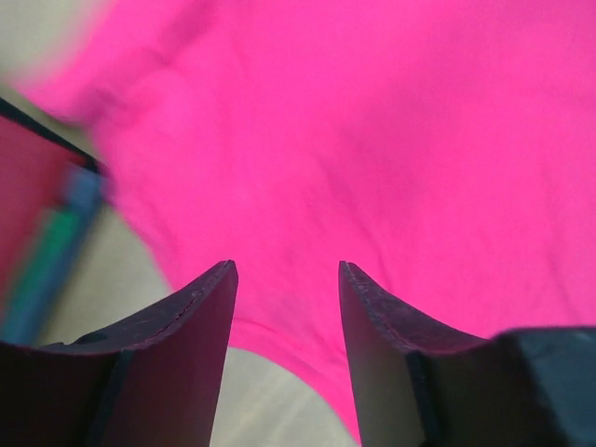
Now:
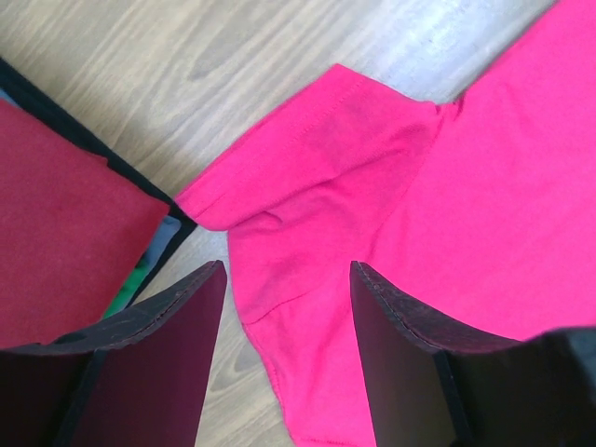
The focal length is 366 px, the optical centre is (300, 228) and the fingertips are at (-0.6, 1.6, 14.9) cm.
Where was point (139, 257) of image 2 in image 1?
[50, 198]
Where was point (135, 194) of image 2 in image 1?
[42, 143]
